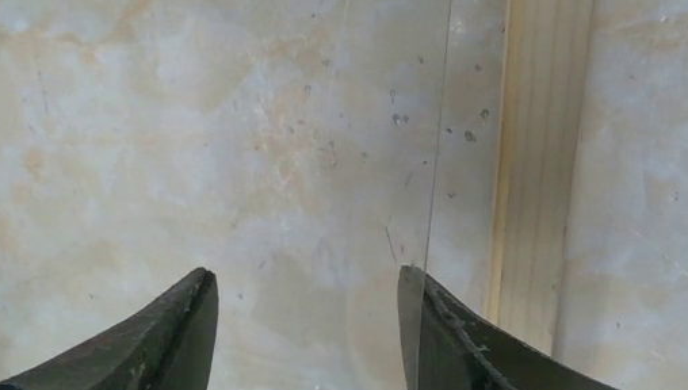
Q: Which is further into the scene, pixel <657, 327> or pixel <669, 3>?
A: pixel <657, 327>
Q: Measure the straight-line distance from pixel <657, 327> to pixel <488, 222>. [m] Leave out the unit.
A: 0.053
Q: Which is the more faraway one, pixel <333, 280> or pixel <488, 222>?
A: pixel <333, 280>
Q: how about pixel <649, 46>, is it farther than 0.1 meters from the camera
Yes or no?
A: Yes.
Q: What's the depth to pixel <49, 27> (m)? Leave out the unit.
A: 0.209
